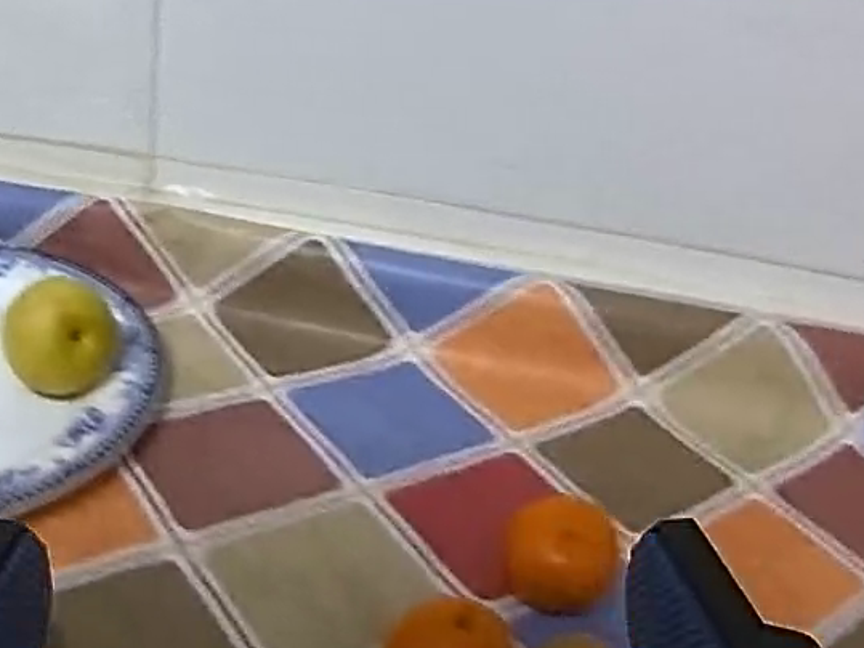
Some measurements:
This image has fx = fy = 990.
Compared with 100 mm, is the green apple seen at <56, 336> narrower? Format: JSON
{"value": true}
Does the green apple seen at <56, 336> have to shift right or left so it's in the horizontal middle of the photo? Format: JSON
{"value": "right"}
